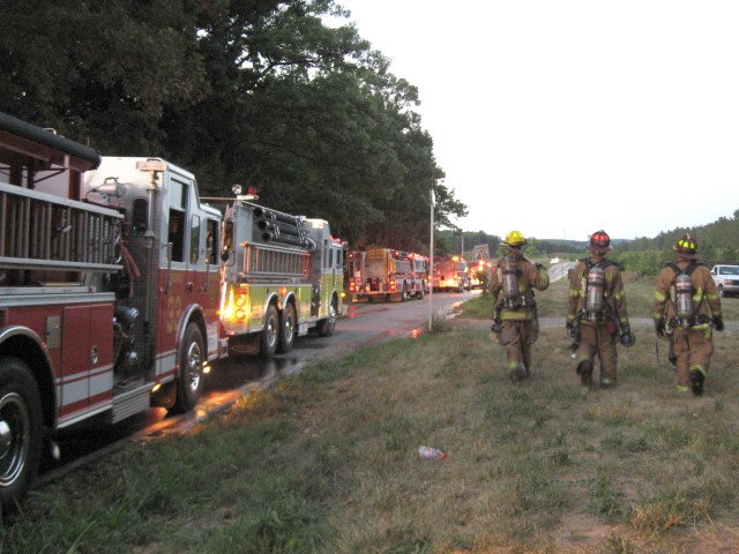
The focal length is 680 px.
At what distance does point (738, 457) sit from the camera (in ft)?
14.7

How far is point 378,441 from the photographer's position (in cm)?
571

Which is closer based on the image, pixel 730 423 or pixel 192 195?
pixel 730 423

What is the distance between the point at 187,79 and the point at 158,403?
6.10 metres

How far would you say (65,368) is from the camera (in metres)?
4.98

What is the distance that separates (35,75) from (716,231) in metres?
77.8

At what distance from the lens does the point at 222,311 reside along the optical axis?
36.0 feet

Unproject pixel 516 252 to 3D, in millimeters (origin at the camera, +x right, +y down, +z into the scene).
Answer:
(1746, -294, 8125)

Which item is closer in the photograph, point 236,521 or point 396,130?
point 236,521

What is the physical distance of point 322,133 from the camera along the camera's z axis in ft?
78.0

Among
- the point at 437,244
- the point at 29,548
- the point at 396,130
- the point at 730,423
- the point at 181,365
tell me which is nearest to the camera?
the point at 29,548

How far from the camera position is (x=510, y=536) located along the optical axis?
11.3ft

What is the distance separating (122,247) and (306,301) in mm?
8934

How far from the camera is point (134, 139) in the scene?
1620 cm

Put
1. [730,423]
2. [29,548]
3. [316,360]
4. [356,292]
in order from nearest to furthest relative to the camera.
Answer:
[29,548], [730,423], [316,360], [356,292]

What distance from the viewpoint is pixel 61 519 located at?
4.03 metres

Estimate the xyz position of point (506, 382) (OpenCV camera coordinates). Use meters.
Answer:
(1.60, 1.23, 7.99)

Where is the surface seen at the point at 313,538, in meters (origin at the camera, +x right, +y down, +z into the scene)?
(-0.30, 1.41, 3.68)

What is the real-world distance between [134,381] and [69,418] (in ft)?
5.11

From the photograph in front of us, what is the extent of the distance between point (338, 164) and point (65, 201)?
67.4 ft

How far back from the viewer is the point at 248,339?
12453 millimetres

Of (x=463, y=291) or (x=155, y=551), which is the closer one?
(x=155, y=551)

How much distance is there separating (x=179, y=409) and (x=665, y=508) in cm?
568
